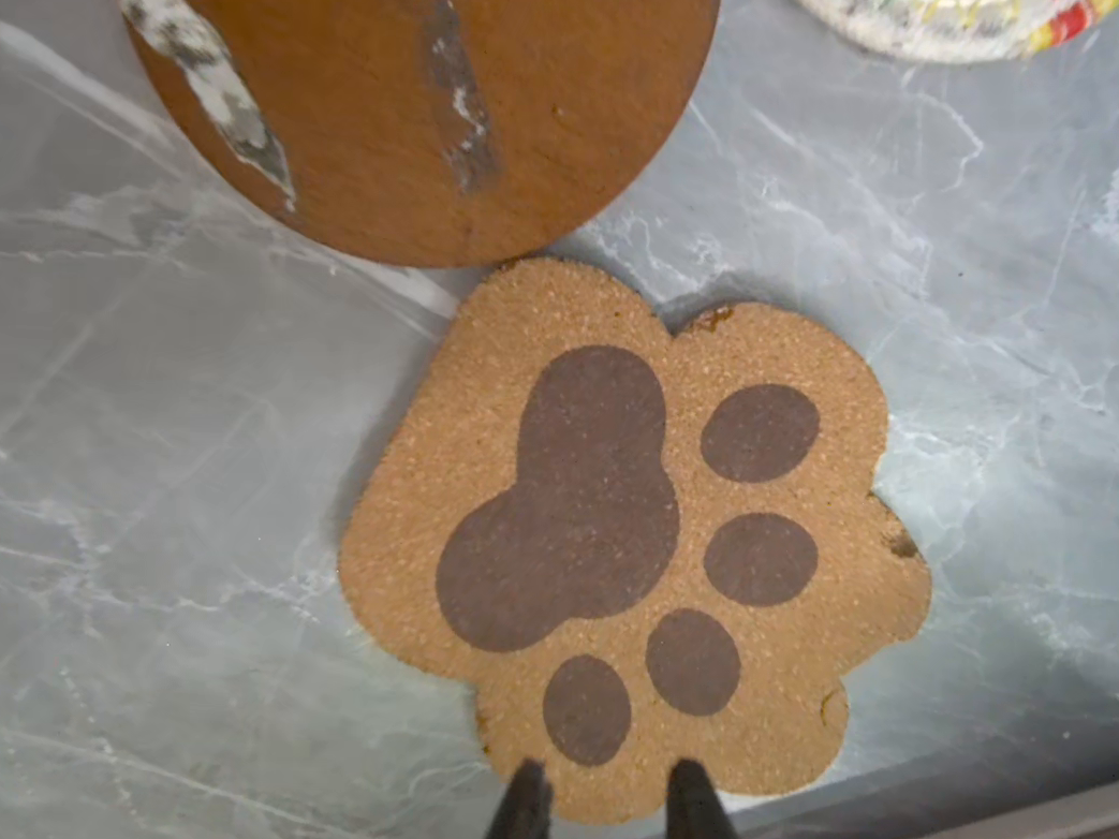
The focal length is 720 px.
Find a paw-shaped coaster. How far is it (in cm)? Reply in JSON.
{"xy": [626, 546], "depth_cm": 15.5}
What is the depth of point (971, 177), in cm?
15.1
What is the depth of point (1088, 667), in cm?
17.2
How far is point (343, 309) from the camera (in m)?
0.151
